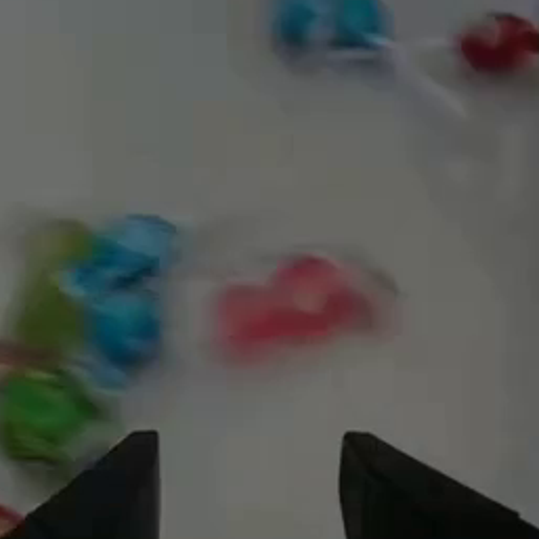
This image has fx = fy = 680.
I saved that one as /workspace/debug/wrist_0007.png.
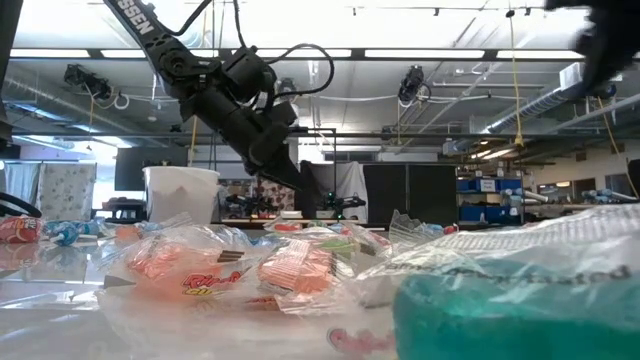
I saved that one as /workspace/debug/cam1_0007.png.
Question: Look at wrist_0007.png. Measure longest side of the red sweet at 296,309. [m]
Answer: 0.046

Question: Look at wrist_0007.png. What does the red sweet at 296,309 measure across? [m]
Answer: 0.026

